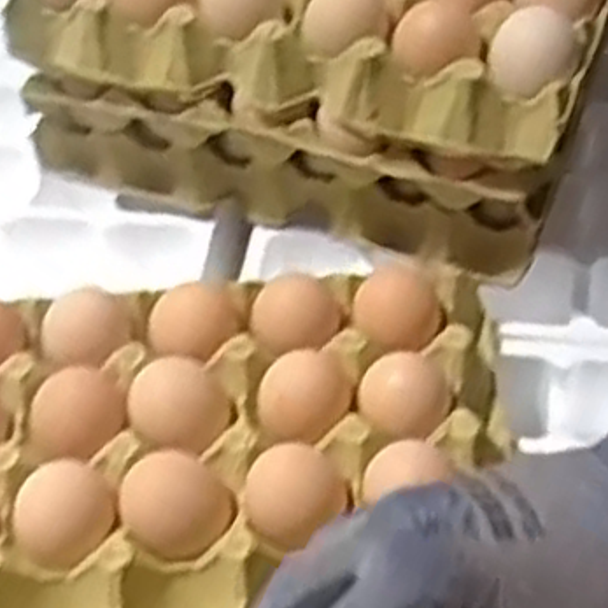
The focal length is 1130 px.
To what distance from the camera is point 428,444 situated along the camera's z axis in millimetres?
473

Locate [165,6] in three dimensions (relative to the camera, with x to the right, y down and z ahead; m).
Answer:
(-0.071, -0.153, 0.580)

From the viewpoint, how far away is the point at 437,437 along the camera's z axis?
48.5 cm

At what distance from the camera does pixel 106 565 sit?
458 millimetres

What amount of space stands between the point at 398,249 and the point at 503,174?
0.10m

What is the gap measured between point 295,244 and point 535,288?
0.13 metres

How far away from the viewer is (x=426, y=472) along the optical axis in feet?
1.54

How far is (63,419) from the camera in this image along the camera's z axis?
1.673 ft

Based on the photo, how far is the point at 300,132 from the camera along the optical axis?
56.7cm

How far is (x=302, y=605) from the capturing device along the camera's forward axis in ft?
1.07

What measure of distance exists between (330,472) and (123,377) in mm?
107

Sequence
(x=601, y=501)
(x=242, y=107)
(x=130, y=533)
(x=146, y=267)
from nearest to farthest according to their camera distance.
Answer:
(x=601, y=501), (x=130, y=533), (x=242, y=107), (x=146, y=267)

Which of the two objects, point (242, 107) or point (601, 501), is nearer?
point (601, 501)

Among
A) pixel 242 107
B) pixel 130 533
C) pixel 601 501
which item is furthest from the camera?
pixel 242 107

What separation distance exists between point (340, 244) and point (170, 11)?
154 millimetres

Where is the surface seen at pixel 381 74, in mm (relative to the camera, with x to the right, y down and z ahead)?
(37, -110, 538)

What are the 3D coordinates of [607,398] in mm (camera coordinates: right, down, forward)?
(150, 47, 559)

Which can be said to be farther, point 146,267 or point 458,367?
point 146,267

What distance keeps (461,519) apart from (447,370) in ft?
0.66

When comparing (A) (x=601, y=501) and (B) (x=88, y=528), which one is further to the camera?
(B) (x=88, y=528)

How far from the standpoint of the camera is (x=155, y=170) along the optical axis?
0.65m

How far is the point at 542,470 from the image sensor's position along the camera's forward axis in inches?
13.01

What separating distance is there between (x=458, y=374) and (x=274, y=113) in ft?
0.53
